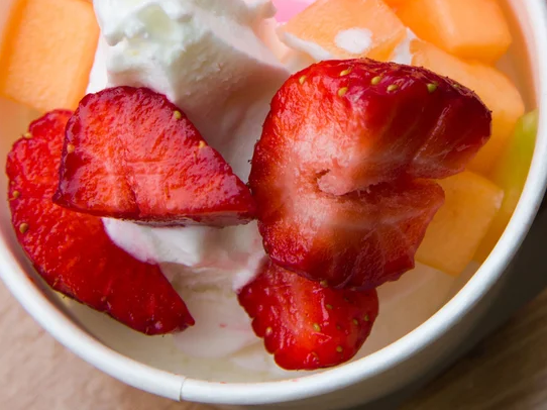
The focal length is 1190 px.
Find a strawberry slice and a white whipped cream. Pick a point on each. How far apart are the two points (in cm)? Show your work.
Strawberry slice: at (358, 166), depth: about 16.5 cm
White whipped cream: at (215, 97), depth: about 18.0 cm
Gap in the image plane: about 2.3 cm
Depth gap = 18.0 - 16.5 = 1.5 cm
Distance = sqrt(gap in the image plane^2 + depth gap^2) = sqrt(2.3^2 + 1.5^2) = 2.7 cm
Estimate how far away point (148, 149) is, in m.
0.171
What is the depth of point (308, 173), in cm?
17.0
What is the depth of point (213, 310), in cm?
19.2
